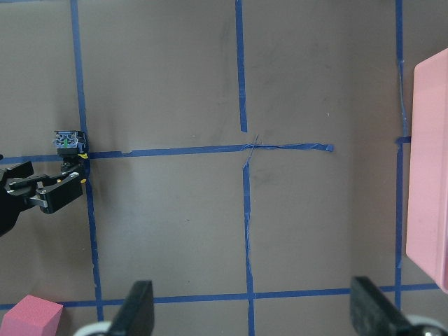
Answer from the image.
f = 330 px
(1) Lining up with the pink tray at 428,174 — what's the left/right and up/down move for the gripper?
A) left by 0.27 m, then up by 0.02 m
B) right by 0.27 m, then up by 0.02 m
Solution: B)
